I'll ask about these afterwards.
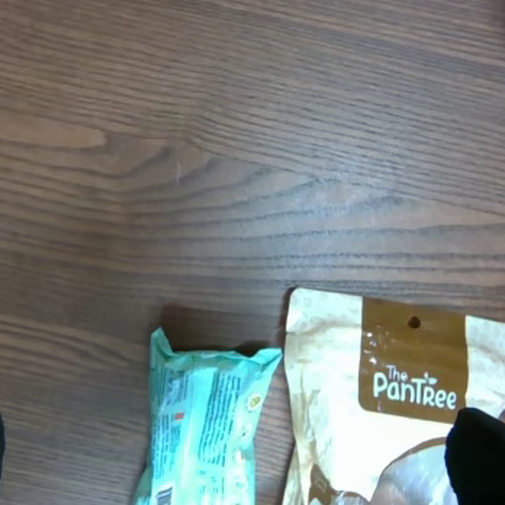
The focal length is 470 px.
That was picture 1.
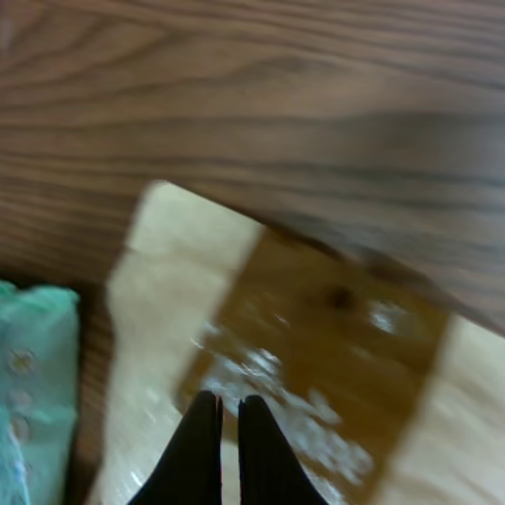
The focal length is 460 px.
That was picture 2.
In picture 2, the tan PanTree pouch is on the right.
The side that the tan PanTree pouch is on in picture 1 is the right.
